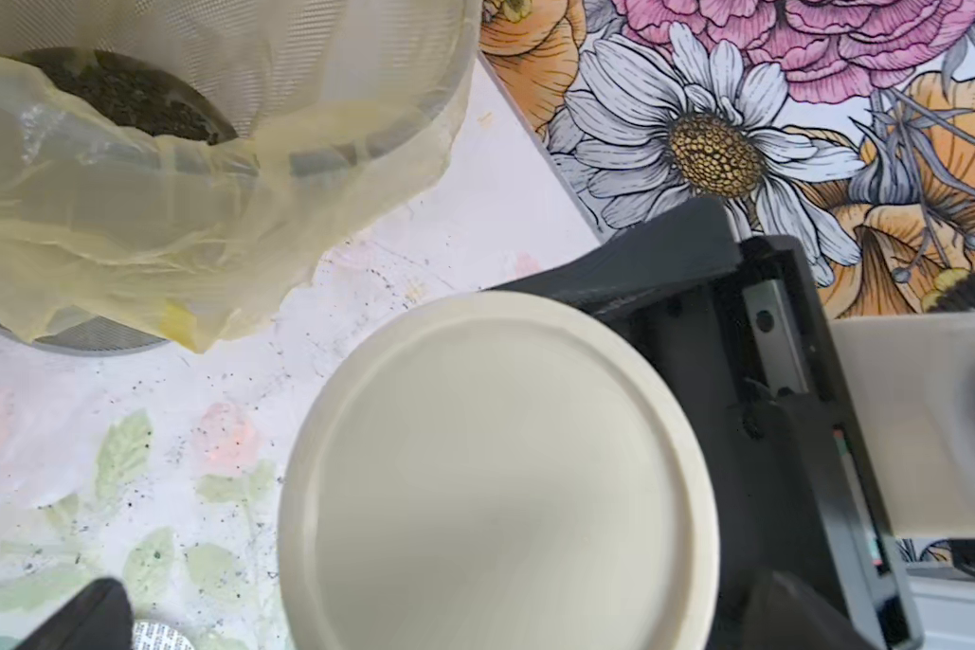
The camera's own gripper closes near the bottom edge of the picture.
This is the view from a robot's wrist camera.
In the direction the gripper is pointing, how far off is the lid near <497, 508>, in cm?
1.7 centimeters

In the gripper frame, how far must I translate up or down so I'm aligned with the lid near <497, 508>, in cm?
0.3 centimeters up

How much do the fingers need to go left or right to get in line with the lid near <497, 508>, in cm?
0.8 centimeters right

